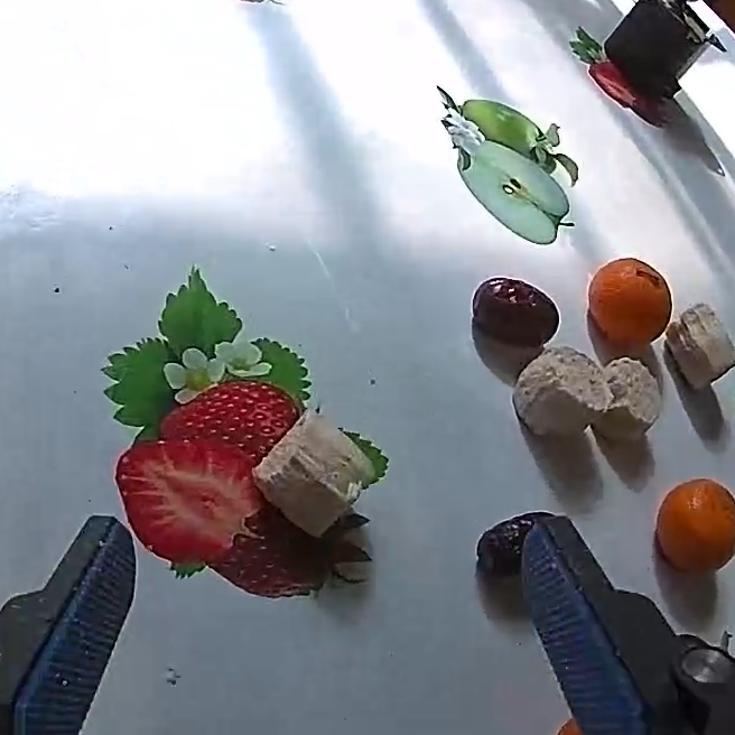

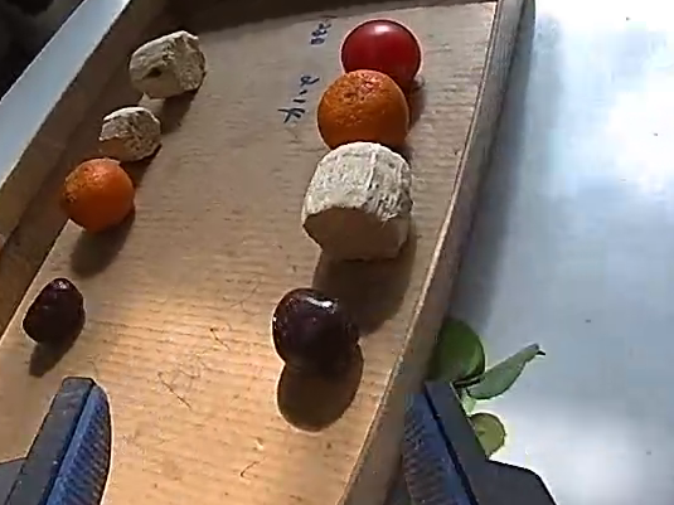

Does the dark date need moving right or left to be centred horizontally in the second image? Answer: Right.
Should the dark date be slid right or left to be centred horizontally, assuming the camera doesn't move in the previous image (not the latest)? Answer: Left.
